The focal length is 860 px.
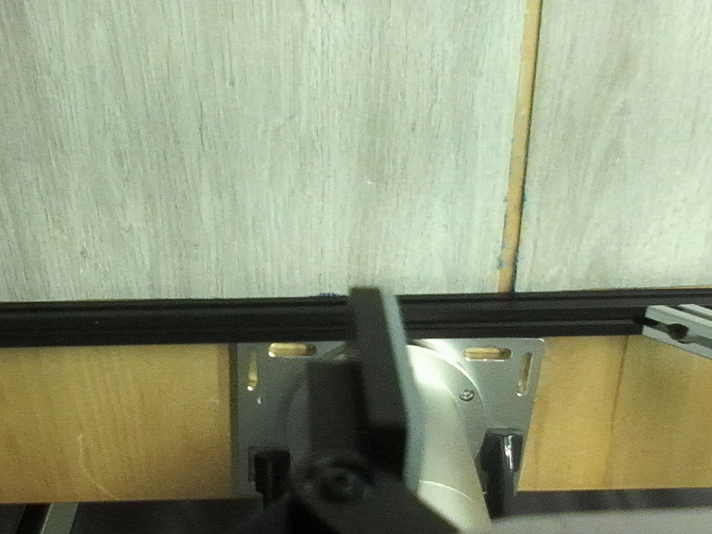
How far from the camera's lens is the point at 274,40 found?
44.2cm

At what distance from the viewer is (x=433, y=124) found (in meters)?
0.47

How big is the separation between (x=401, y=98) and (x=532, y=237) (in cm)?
11.1

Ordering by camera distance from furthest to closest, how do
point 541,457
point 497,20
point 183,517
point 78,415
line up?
point 183,517 → point 541,457 → point 78,415 → point 497,20

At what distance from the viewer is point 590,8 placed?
0.45 m

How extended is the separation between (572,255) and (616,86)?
0.315 ft

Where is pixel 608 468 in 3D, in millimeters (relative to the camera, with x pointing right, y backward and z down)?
(167, -576, 134)

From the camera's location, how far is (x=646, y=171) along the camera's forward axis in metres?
0.48

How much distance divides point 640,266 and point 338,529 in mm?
445

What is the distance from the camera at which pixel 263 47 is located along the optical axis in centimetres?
44.4

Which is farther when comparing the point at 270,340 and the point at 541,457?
the point at 541,457

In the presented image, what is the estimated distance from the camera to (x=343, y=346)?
0.52 meters

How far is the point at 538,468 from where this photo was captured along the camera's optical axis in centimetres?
57.4

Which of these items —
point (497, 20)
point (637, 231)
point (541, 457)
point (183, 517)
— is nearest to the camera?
point (497, 20)

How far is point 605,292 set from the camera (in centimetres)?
51.5

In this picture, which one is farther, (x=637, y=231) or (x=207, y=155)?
(x=637, y=231)

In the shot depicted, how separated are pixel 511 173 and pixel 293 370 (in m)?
0.17

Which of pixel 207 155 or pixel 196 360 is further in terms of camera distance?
pixel 196 360

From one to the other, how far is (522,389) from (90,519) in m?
0.48

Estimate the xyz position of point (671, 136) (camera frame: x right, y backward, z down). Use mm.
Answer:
(166, -477, -68)

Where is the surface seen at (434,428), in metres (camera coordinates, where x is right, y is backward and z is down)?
(0.042, -0.458, 0.086)

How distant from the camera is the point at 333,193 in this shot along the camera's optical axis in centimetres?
48.0

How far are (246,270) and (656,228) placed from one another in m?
0.23
